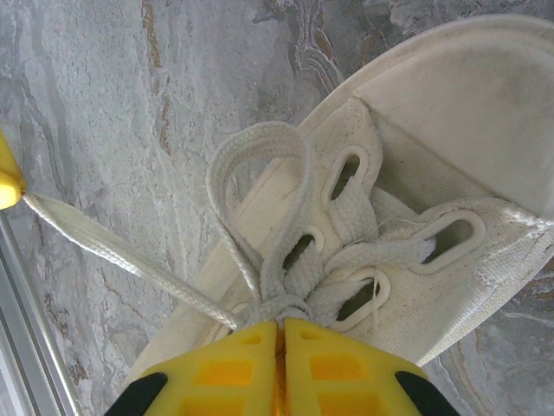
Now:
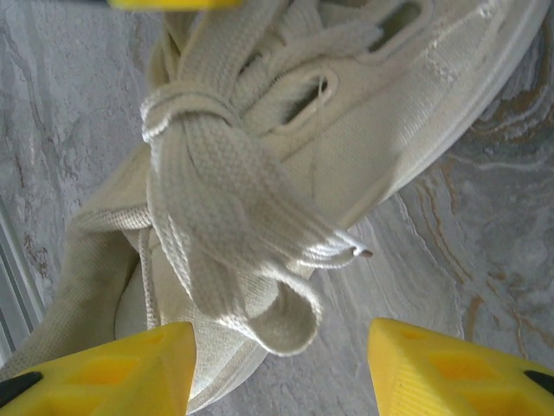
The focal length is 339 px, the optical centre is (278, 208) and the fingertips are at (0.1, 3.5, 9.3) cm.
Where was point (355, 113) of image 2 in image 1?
[405, 320]
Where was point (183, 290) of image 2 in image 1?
out of view
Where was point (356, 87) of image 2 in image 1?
[407, 297]
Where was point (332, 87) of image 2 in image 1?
[385, 294]
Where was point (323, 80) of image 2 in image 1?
[377, 283]
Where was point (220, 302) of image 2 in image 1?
out of view
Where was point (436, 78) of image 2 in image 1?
[483, 287]
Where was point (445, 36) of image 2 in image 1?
[495, 255]
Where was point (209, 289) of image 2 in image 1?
out of view
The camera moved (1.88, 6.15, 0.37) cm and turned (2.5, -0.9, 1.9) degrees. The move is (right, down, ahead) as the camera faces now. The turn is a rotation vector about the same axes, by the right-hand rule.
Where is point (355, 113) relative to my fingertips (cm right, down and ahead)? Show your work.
Match in image 1: (405, 320)
Lens distortion: small
Without the rotation = (405, 320) rotated by (-2.5, 0.9, -1.9) degrees = (417, 333)
Parallax in y = 333 - 113 = 220 px
Pixels from centre = 333 - 208 = 125 px
Depth = (focal length * move down - pixels from centre * move ahead) / parallax = (339 * 6.15 - 125 * 0.37) / 220 = (2084.85 - 46.25) / 220 = 2038.6 / 220 = 9.3 cm
Right of the camera = (x - centre x) * depth / focal length = (355 - 278) * 9.3 / 339 = 2.1 cm
Down from the camera = (y - centre y) * depth / focal length = (113 - 208) * 9.3 / 339 = -2.6 cm
From the fingertips = (right, down, depth) - fingertips = (2.1, -2.6, 9.3) - (0.1, 3.5, 9.3) = (2.0, -6.1, 0.0) cm
Would closing now pinch that exact spot? no
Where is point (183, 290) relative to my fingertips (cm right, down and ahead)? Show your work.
Match in image 1: out of view, so can't triangulate
Depth: about 9.2 cm
Right of the camera = (x - centre x) * depth / focal length = (183 - 278) * 9.2 / 339 = -2.6 cm
Down from the camera = (y - centre y) * depth / focal length = (290 - 208) * 9.2 / 339 = 2.2 cm
From the fingertips = (right, down, depth) - fingertips = (-2.6, 2.2, 9.2) - (0.1, 3.5, 9.3) = (-2.7, -1.3, -0.1) cm
Would closing now pinch that exact spot? maybe
